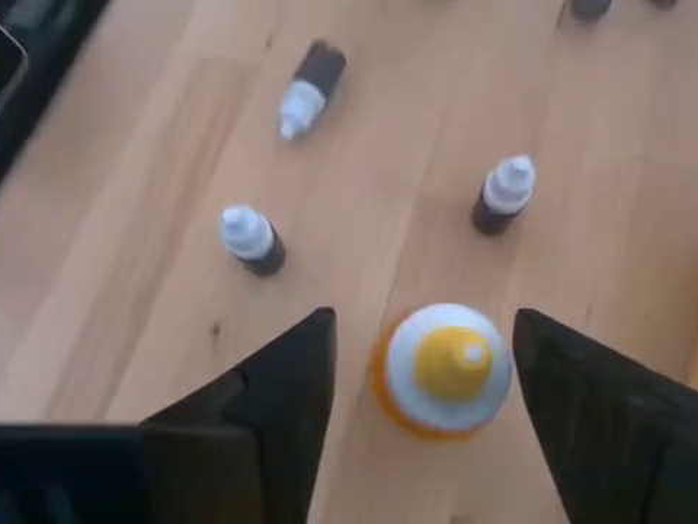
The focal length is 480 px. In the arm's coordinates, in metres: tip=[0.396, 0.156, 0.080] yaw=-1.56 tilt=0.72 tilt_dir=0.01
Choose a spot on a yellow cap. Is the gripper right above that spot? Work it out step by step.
Yellow cap: pixel (448, 363)
Where the gripper would land: (423, 344)
Error right in the picture ~ 0.004 m
Error up in the picture ~ -0.007 m
Picture right, in the arm's axes = (cos(yaw), sin(yaw)) = (cos(-1.56), sin(-1.56)) = (0.011, -1.000)
Picture up, in the arm's axes = (-sin(yaw), cos(yaw)) = (1.000, 0.011)
Move = error right * picture right + error up * picture up = 0.004 * (0.011, -1.000) + (-0.007) * (1.000, 0.011) = (-0.007, -0.004) m
New position = tip + move = (0.396, 0.156) + (-0.007, -0.004) = (0.389, 0.152) m
Length of the move = sqrt((-0.007)**2 + (-0.004)**2) = 0.008 m
Lined up (within 0.02 m)? 0.008 < 0.02, so yes
